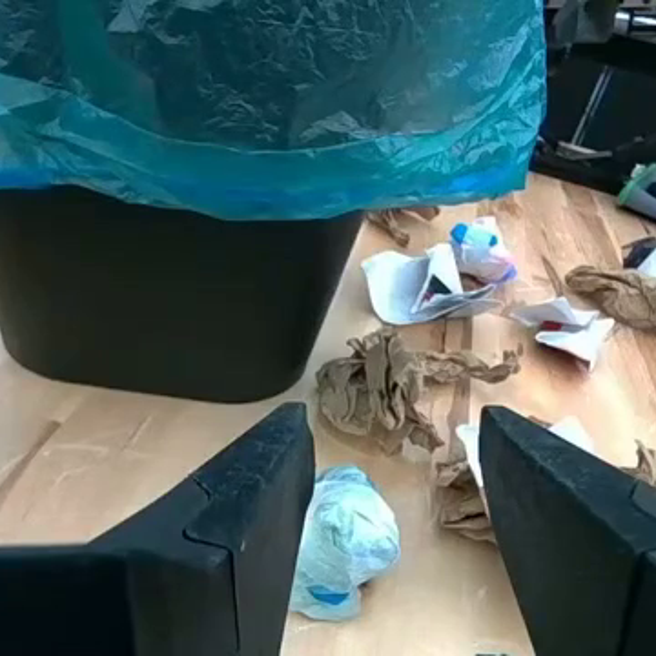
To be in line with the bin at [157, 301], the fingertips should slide 8.5 centimeters to the left.
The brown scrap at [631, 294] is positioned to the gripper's right.
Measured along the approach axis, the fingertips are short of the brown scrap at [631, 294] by 31.2 centimeters.
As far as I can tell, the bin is 23.1 centimeters from the camera.
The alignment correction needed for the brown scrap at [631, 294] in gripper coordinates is 19.3 centimeters to the right and 6.3 centimeters down.
